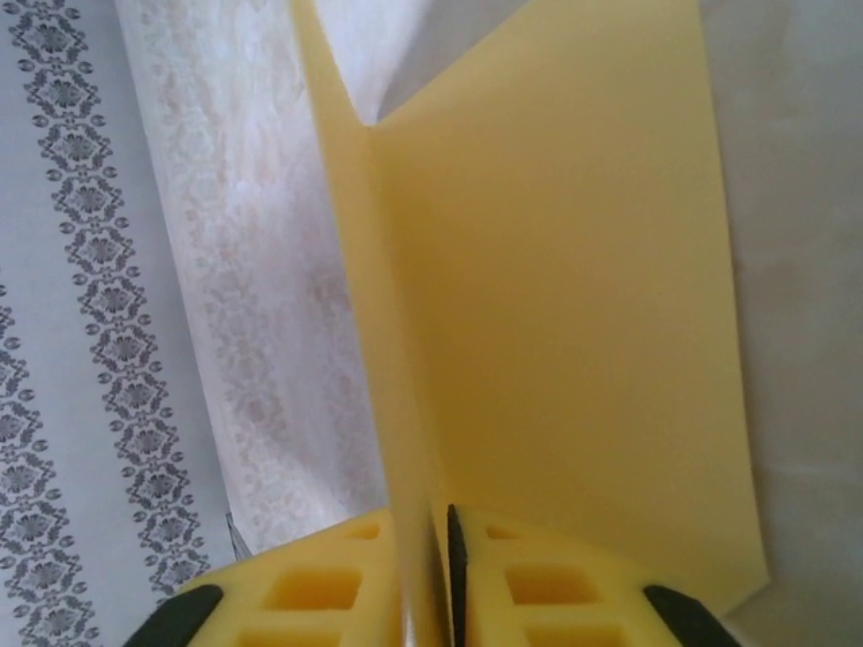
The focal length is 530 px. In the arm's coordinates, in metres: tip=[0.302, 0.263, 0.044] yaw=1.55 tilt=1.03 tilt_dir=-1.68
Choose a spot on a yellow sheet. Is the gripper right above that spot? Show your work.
Yellow sheet: pixel (567, 310)
Where the gripper would land: (567, 471)
Error right in the image ≈ -0.005 m
Error up in the image ≈ 0.034 m
Image right, in the arm's axes = (cos(yaw), sin(yaw)) = (cos(1.55), sin(1.55)) = (0.021, 1.000)
Image up, in the arm's axes = (-sin(yaw), cos(yaw)) = (-1.000, 0.021)
Move = error right * image right + error up * image up = -0.005 * (0.021, 1.000) + 0.034 * (-1.000, 0.021) = (-0.034, -0.004) m
Target = tip + move = (0.302, 0.263) + (-0.034, -0.004) = (0.268, 0.259) m
Length of the move = sqrt((-0.034)^2 + (-0.004)^2) = 0.034 m
Lined up (within 0.02 m)? 0.034 >= 0.02, so no
